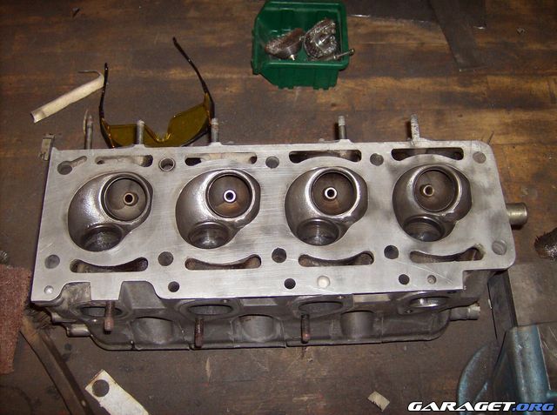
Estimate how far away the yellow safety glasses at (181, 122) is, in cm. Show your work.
Edges: (99, 102), (214, 102)
True size ≈ 13.5 cm
Size in the image = 214 - 99 = 115 px
Focal length ≈ 580 px
Depth = focal length × true size / size in the image = 580 × 13.5 / 115 = 68.1 cm
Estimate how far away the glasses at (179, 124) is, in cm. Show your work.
Edges: (99, 103), (214, 103)
True size ≈ 13.6 cm
Size in the image = 214 - 99 = 115 px
Depth = focal length × true size / size in the image = 580 × 13.6 / 115 = 68.6 cm
